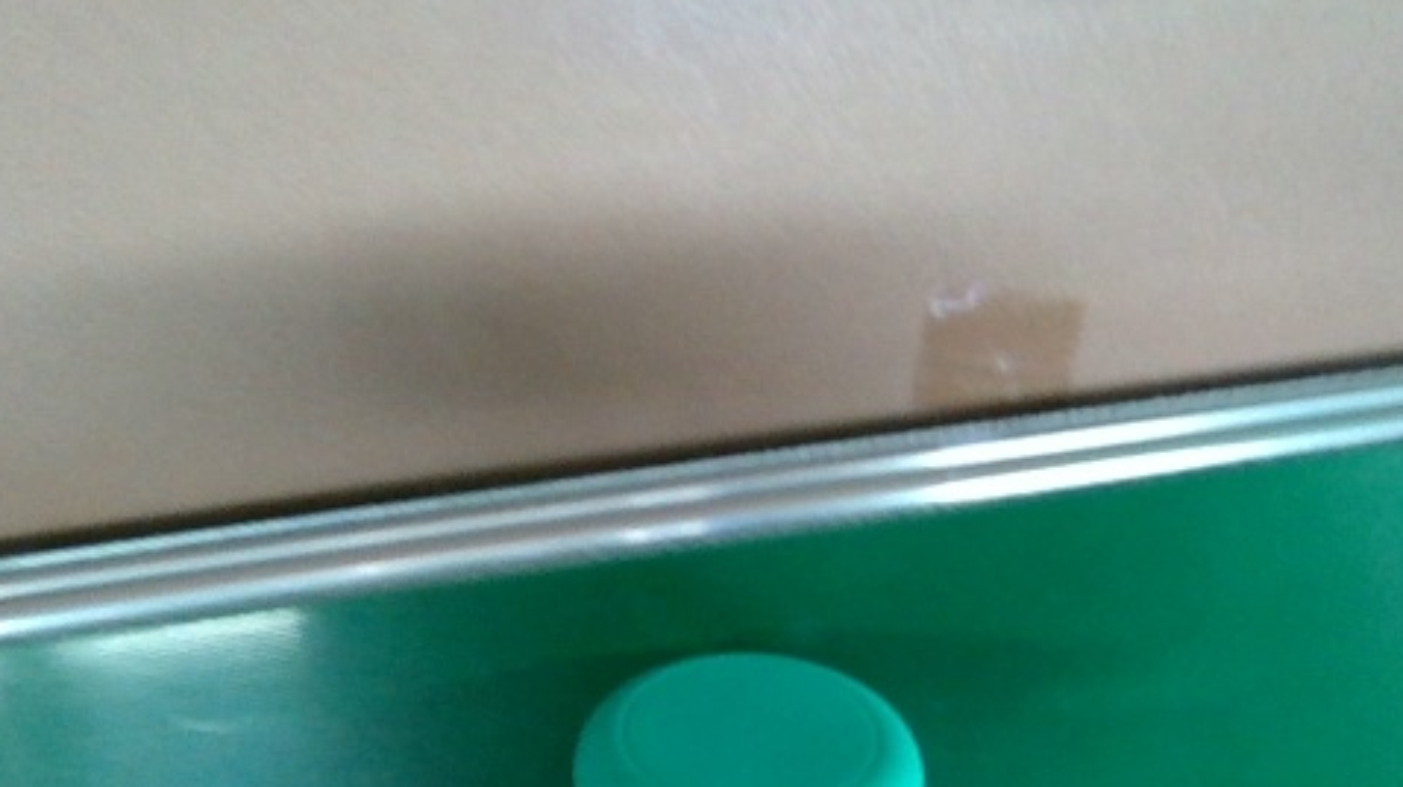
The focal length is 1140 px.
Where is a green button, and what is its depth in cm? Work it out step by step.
Position in the image: (758, 773)
Edges: (576, 775), (923, 775)
Size in the image = 923 − 576 = 347 px
Actual size ≈ 4.0 cm
Depth = focal length × actual size / size in the image = 1140 × 4.0 / 347 = 13.1 cm
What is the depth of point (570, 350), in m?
0.204
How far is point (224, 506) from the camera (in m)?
0.209
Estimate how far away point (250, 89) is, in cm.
18.5
